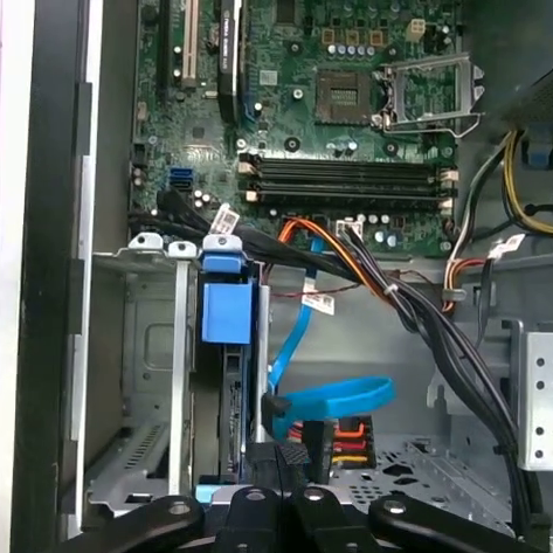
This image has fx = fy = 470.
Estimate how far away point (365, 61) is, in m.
0.352
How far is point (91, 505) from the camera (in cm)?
20.3
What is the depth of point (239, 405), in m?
0.212
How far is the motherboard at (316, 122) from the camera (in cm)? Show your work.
Physical size ≈ 23.6 cm
Edge pixels: (135, 115), (453, 129)
Size in the image = √((453 − 135)² + (129 − 115)²) = 318 px
Depth = focal length × physical size ÷ size in the image = 470 × 23.6 ÷ 318 = 34.9 cm
